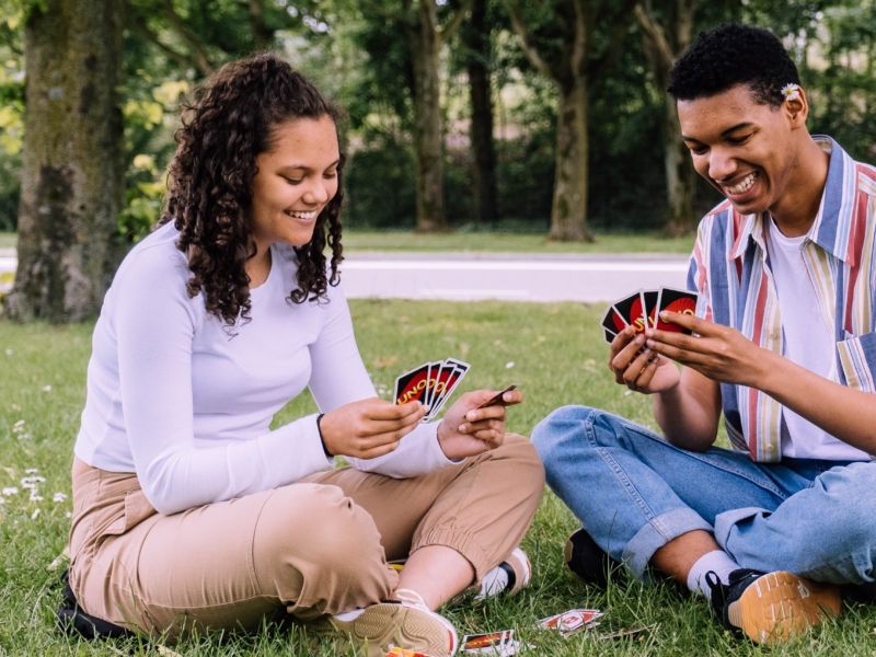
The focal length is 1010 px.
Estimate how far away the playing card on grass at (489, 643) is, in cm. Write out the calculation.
Opposite edges: (462, 643), (519, 643)
True size ≈ 13.3 cm
Apparent size = 519 − 462 = 57 px
Depth = focal length × true size ÷ apparent size = 1010 × 13.3 ÷ 57 = 235.7 cm
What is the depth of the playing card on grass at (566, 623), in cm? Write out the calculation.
Opposite edges: (540, 628), (601, 611)
True size ≈ 15.8 cm
Apparent size = √((601 − 540)² + (628 − 611)²) = 63 px
Depth = focal length × true size ÷ apparent size = 1010 × 15.8 ÷ 63 = 253.3 cm
